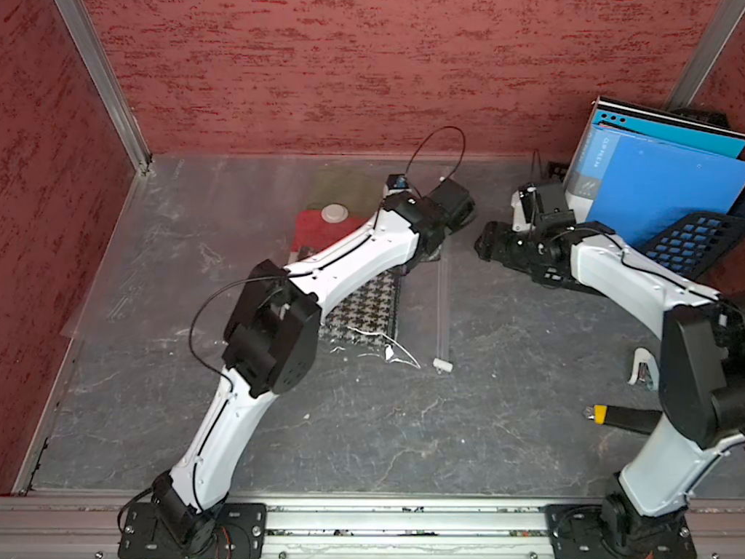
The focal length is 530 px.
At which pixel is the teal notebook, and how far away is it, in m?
(625, 117), 0.875 m
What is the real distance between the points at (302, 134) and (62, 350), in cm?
64.4
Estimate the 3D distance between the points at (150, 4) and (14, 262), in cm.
50.7
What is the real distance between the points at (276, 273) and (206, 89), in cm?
67.6
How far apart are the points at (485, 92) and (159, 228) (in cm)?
73.7
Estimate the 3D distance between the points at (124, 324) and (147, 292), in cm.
7.0
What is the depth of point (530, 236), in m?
0.80
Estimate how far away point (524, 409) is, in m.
0.88
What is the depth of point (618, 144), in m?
0.85
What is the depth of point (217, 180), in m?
1.19
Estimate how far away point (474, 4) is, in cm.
95.9
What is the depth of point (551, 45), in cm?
102.8
